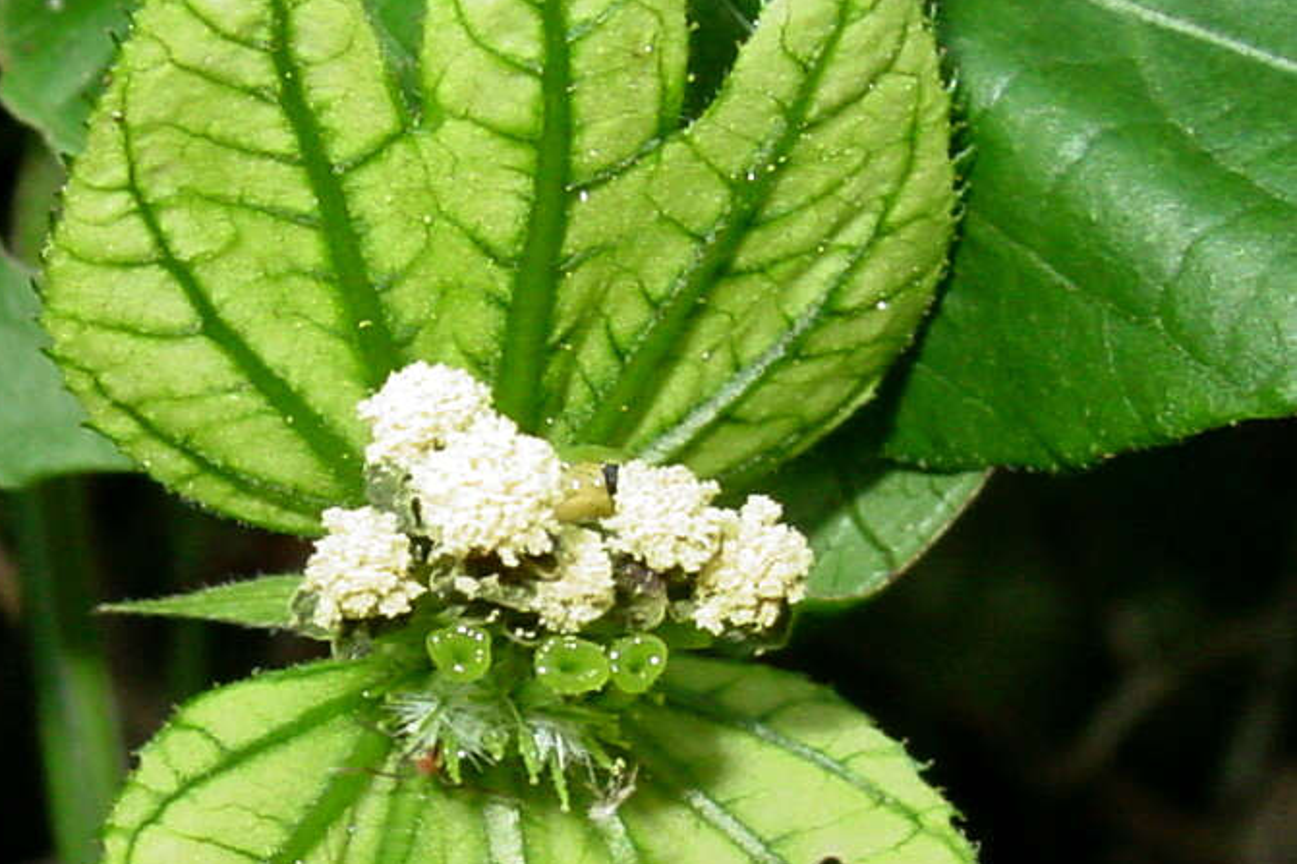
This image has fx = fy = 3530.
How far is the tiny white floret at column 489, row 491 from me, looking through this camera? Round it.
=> approx. 5 inches
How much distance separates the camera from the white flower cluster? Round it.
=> approx. 6 inches
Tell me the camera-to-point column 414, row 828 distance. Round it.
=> approx. 6 inches
